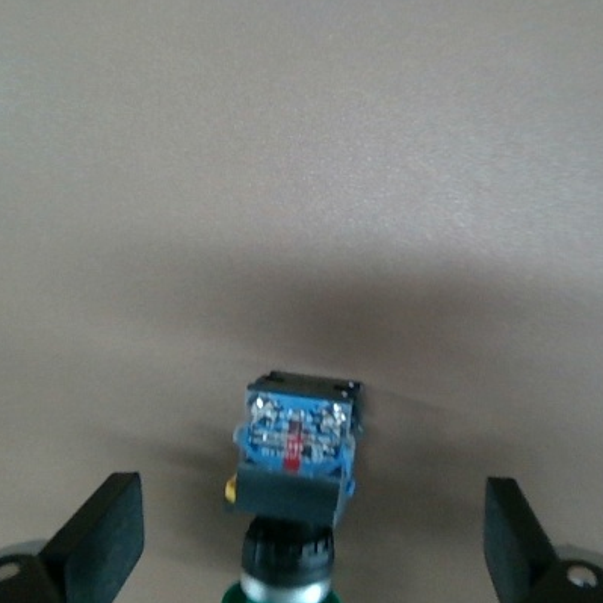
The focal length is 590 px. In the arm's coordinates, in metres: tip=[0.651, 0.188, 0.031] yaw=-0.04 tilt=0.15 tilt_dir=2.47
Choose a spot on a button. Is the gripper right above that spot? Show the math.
Button: at (296, 436)
Spot straight below the gripper: (323, 482)
Offset right in the image: about -0.008 m
Offset up in the image: about 0.013 m
Image right, in the arm's axes = (cos(yaw), sin(yaw)) = (cos(-0.04), sin(-0.04)) = (0.999, -0.040)
Image up, in the arm's axes = (-sin(yaw), cos(yaw)) = (0.040, 0.999)
Move = offset right * image right + offset up * image up = -0.008 * (0.999, -0.040) + 0.013 * (0.040, 0.999) = (-0.007, 0.013) m
Target = tip + move = (0.651, 0.188) + (-0.007, 0.013) = (0.644, 0.201) m
Distance to move = sqrt((-0.007)^2 + 0.013^2) = 0.015 m
Lined up (within 0.02 m)? 0.015 < 0.02, so yes
